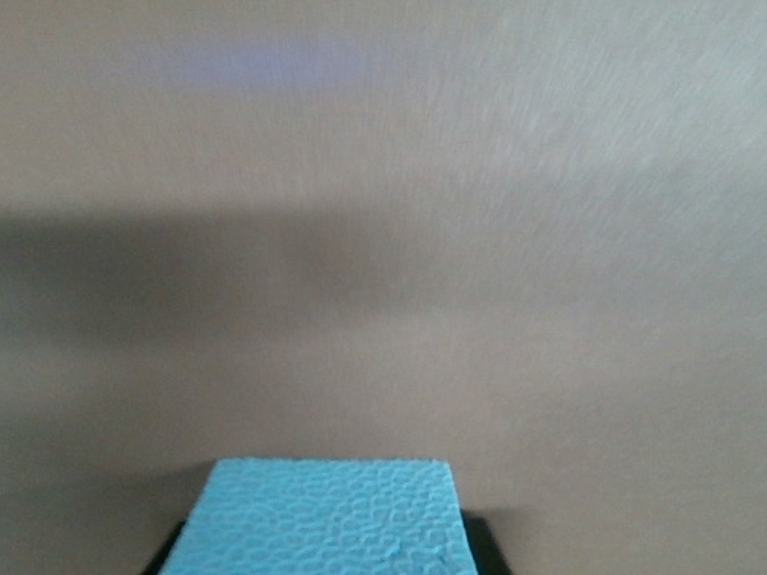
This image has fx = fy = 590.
Euclidean distance to the light blue block from fingertips: 6.0 cm
